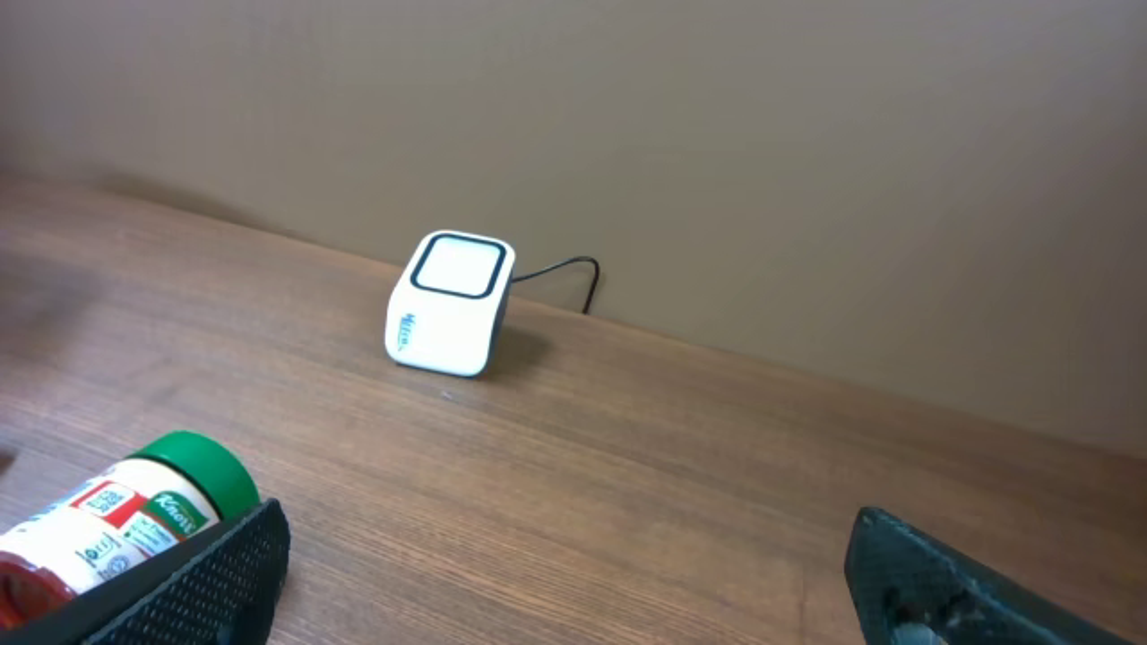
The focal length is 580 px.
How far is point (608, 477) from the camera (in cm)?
40.8
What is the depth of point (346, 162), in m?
0.67
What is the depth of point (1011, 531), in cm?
42.7
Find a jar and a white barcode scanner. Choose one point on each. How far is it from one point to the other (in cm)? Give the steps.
Jar: pixel (181, 486), depth ≈ 25.8 cm
White barcode scanner: pixel (452, 289), depth ≈ 49.6 cm
Difference across the image ≈ 12.6 cm
Depth difference = 49.6 - 25.8 = 23.8 cm
Distance = √(difference across the image² + depth difference²) = √(12.6² + 23.8²) = 26.9 cm
